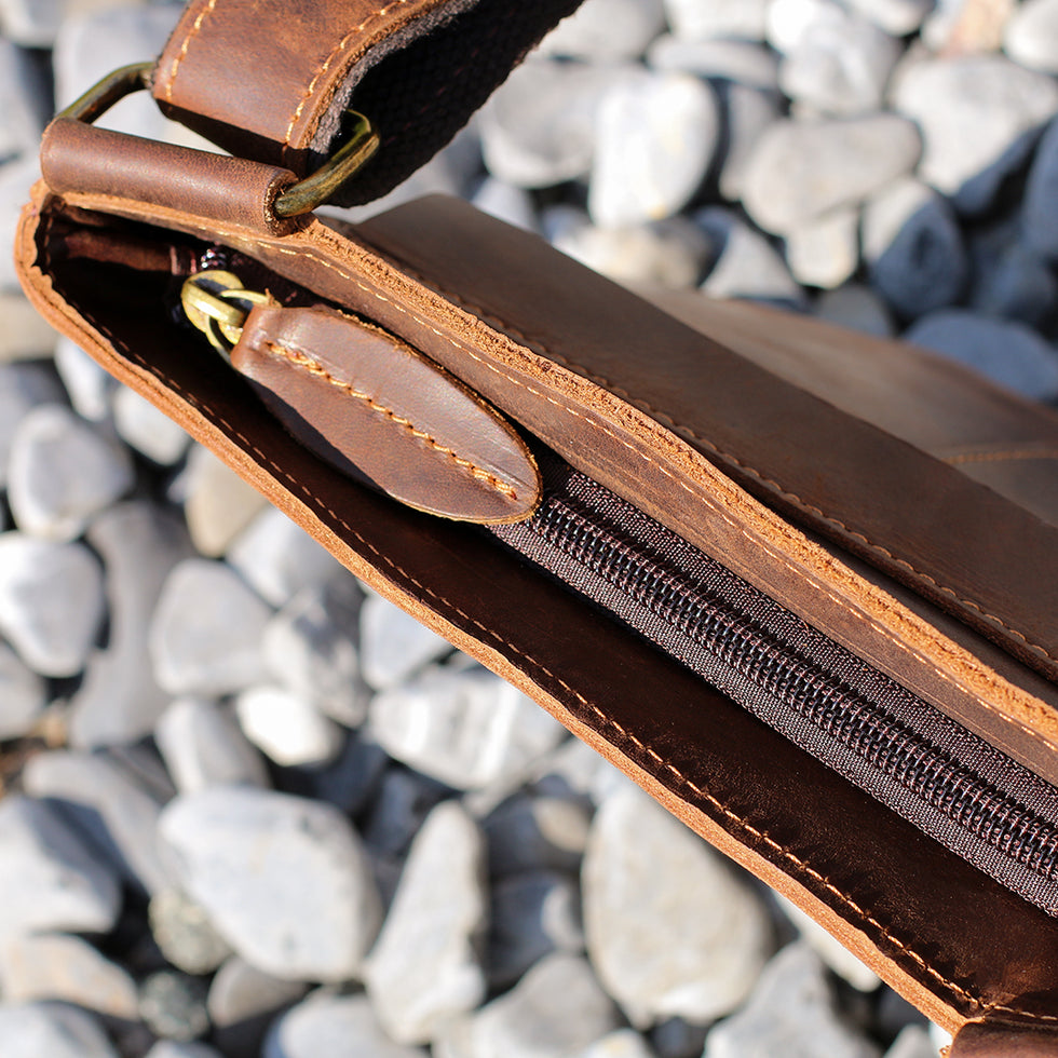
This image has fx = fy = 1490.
Give the depth of the stitching at (391,417) relative to the camera.
24.5cm

How far is it from the stitching at (391,417) over to the zipper pull tab at (369,403)?
0.4cm

Can you tell how far the zipper pull tab at (369,403) is from the camera?
24.5cm

What's the range from the camera to the spot at pixel (670,578)?
24.9cm

Depth estimate for the spot at pixel (1018,818), please.
23.8cm

Distance of the spot at pixel (1018,818) relative to the spot at pixel (670,578)?
6.7cm

Camera-to-spot at pixel (519,613) range?
24.6cm

